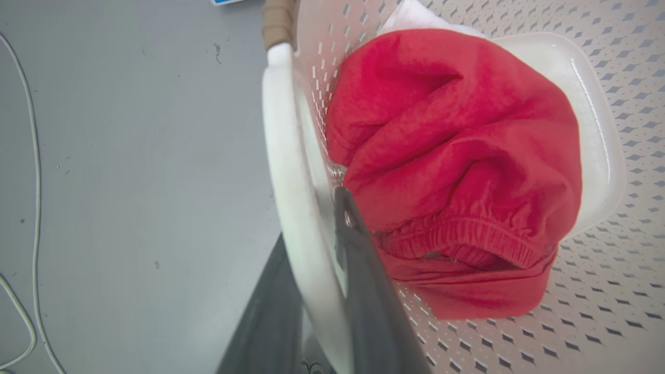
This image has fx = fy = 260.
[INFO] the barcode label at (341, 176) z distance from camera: no barcode label in view
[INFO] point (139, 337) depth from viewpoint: 43.6 cm
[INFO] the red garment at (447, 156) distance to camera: 16.3 cm
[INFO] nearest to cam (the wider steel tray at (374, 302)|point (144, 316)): no wider steel tray in this image
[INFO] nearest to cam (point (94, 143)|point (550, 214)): point (550, 214)
